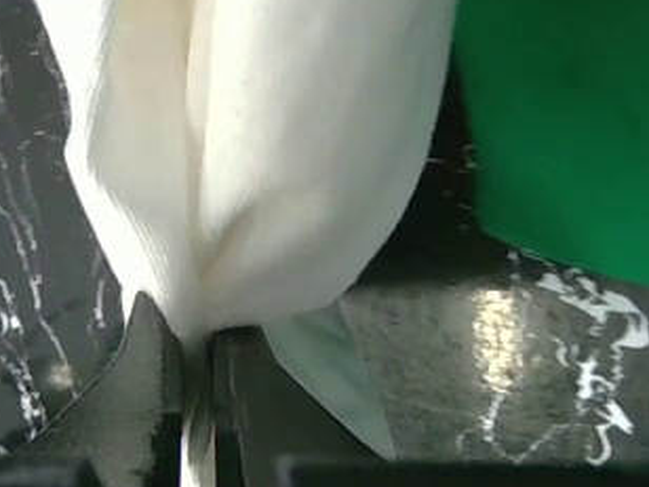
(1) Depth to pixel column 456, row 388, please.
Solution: About 280mm.
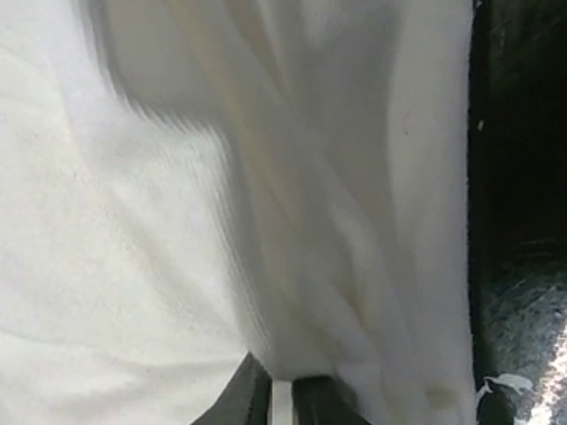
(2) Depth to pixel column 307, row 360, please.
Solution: About 128mm.
